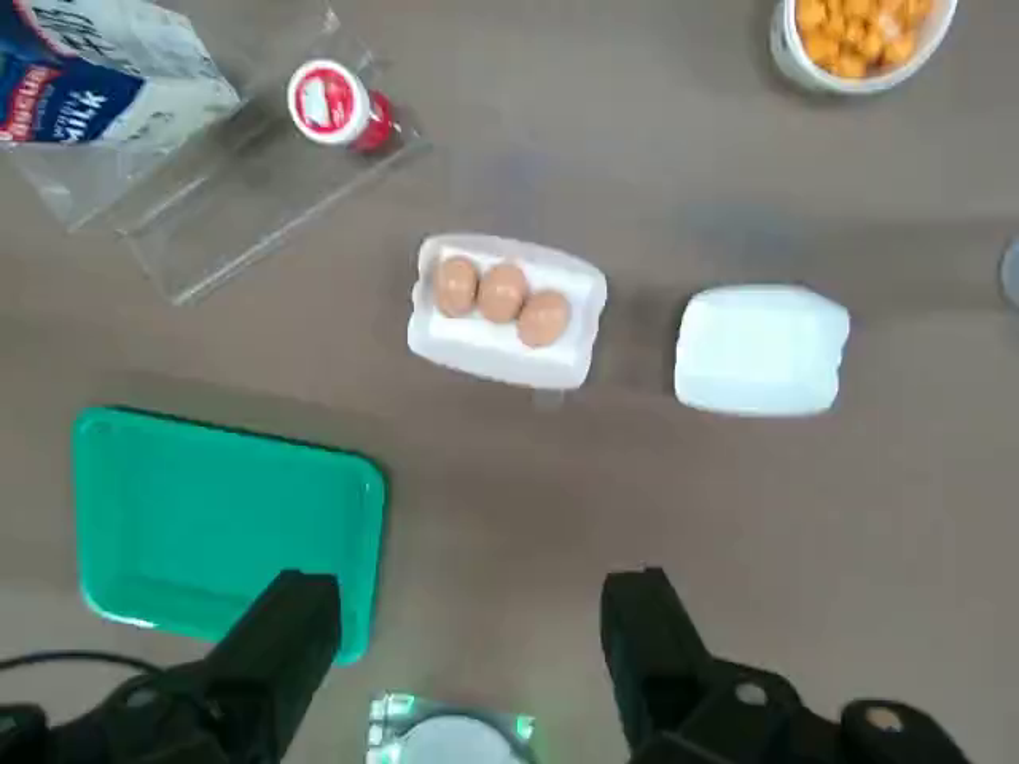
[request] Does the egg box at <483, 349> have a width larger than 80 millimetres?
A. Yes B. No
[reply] A.
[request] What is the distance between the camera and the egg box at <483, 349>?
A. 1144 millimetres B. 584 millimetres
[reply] B.
